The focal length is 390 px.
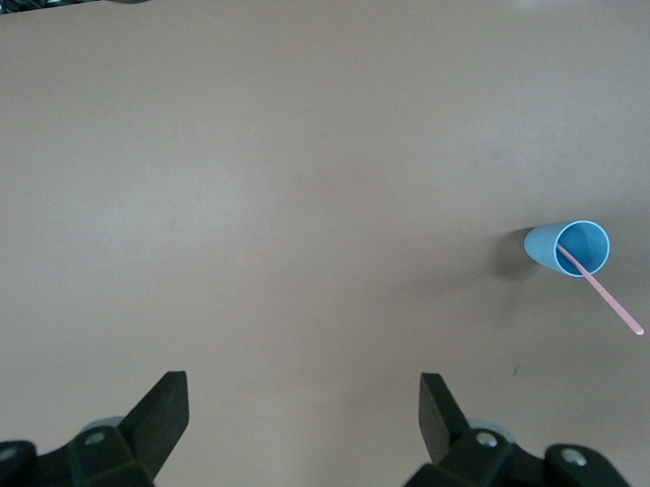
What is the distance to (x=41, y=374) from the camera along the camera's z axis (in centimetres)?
63.9

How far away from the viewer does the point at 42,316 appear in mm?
630

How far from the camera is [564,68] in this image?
611mm

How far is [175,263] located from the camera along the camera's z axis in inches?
24.66

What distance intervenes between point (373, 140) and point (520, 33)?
28.1 cm

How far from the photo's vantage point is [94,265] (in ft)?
2.046

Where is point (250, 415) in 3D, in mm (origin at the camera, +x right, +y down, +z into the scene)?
(-130, 280, 654)

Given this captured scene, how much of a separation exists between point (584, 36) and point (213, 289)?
705 mm

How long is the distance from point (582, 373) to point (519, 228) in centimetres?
27.4

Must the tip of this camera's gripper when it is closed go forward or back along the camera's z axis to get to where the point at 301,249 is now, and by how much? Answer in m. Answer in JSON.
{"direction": "forward", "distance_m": 0.465}

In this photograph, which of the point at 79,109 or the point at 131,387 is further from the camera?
the point at 131,387

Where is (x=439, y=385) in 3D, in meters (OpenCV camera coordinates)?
(0.039, 0.049, 0.139)

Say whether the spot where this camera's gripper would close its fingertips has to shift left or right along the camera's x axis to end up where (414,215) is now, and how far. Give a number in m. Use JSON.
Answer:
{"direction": "right", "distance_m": 0.148}

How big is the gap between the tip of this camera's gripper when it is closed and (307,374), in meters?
0.508

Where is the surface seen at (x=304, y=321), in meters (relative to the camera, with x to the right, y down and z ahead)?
(-0.039, 0.119, 0.641)

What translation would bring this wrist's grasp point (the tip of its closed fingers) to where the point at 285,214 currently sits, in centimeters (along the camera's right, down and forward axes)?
(-5.6, -11.5, 45.9)

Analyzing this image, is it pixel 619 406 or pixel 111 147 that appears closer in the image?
pixel 111 147

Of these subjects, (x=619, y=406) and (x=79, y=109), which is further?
(x=619, y=406)

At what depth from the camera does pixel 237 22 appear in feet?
1.948

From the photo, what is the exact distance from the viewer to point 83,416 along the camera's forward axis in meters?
0.647

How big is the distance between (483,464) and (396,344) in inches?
22.29

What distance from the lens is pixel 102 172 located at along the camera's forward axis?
0.610m

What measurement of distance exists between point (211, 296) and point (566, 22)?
27.64 inches

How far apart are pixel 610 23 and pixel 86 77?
31.94 inches

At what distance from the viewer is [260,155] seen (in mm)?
613
